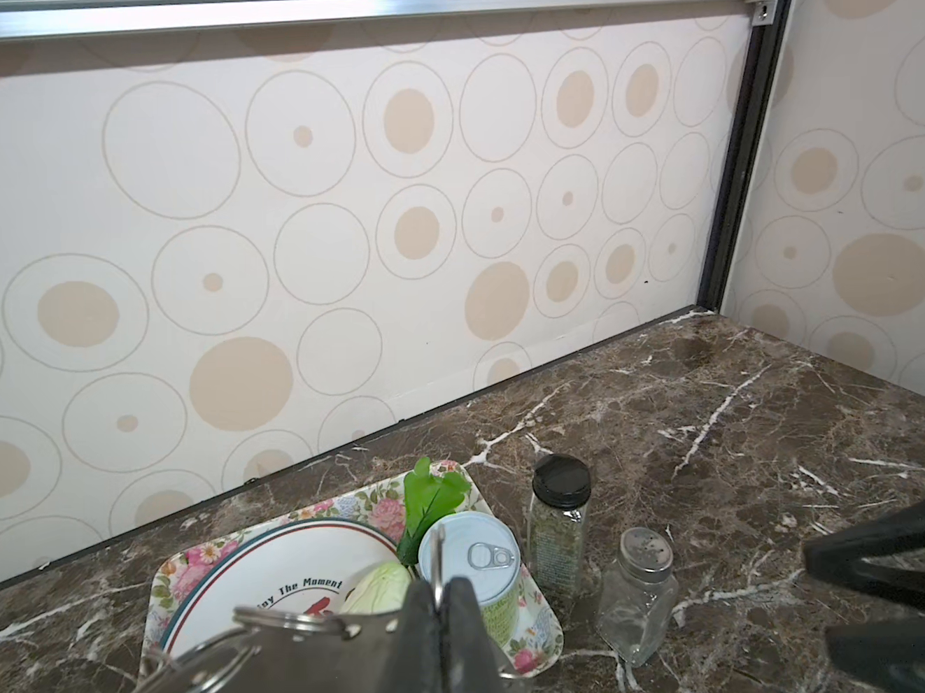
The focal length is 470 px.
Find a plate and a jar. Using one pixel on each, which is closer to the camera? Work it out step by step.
Plate: pixel (299, 568), depth ~ 40.8 cm
Jar: pixel (639, 594), depth ~ 30.9 cm
Compare the depths: 30.9 < 40.8
Answer: jar
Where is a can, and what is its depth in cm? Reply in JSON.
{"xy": [481, 553], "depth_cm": 34.9}
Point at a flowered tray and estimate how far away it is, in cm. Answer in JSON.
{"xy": [373, 503], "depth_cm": 46.5}
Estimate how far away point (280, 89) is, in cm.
42.3
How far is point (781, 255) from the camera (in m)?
0.727
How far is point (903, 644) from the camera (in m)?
0.145
